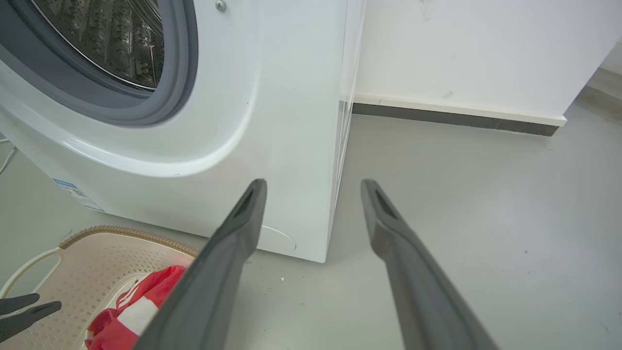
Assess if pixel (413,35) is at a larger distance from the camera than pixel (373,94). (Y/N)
N
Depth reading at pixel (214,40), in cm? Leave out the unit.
21.5
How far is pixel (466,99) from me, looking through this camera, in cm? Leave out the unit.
74.9
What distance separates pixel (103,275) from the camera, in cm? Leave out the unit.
44.4
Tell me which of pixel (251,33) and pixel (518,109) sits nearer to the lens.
pixel (251,33)
